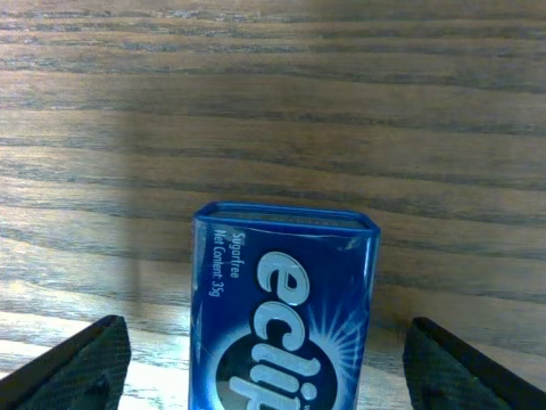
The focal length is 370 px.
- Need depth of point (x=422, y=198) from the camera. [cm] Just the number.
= 9.3
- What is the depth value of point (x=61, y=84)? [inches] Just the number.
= 3.6
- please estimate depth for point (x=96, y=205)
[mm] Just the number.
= 98
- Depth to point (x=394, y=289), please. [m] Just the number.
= 0.097
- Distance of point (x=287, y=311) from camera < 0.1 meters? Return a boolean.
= True
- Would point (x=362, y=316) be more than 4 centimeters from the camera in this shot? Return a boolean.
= True
